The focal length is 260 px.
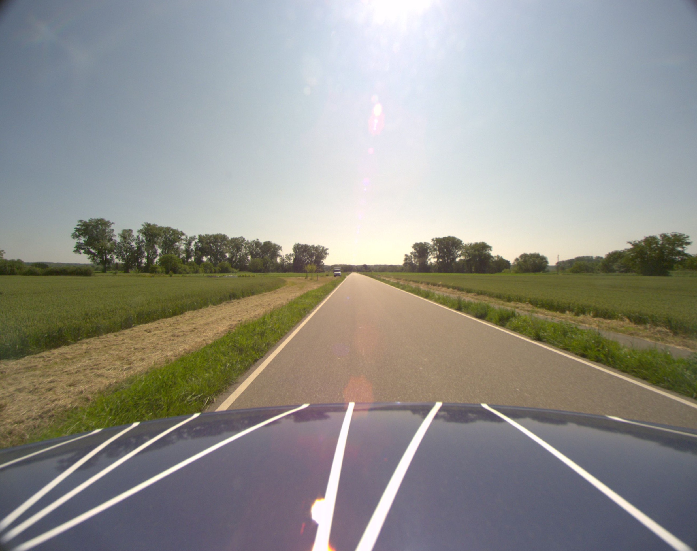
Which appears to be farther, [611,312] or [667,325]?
[611,312]

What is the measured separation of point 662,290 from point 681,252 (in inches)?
3085

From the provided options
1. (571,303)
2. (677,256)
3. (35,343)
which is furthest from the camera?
(677,256)

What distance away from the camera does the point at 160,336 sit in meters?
8.38

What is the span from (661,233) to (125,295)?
399ft

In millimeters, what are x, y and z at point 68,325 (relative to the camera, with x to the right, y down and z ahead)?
(-8960, 1595, 8391)

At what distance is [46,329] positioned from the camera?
8.03m

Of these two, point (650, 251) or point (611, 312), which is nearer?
point (611, 312)

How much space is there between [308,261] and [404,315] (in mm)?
60121

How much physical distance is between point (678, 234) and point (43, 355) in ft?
399

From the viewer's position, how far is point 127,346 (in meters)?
7.67

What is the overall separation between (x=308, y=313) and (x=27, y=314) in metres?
10.9

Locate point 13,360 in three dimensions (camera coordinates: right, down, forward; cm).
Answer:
(-793, 200, 624)

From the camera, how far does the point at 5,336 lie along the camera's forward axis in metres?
6.88

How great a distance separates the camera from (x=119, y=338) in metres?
8.37

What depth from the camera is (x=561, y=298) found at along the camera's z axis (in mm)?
14194

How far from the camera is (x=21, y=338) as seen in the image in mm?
6425

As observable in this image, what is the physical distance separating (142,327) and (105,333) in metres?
1.38

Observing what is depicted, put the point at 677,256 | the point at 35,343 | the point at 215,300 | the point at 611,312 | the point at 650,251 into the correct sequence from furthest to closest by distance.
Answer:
the point at 650,251
the point at 677,256
the point at 215,300
the point at 611,312
the point at 35,343

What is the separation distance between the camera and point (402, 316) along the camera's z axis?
30.7ft

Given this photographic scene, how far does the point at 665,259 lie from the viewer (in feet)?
239

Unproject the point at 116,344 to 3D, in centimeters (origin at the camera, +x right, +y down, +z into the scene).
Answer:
(-679, 201, 767)

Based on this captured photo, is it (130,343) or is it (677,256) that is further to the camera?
(677,256)
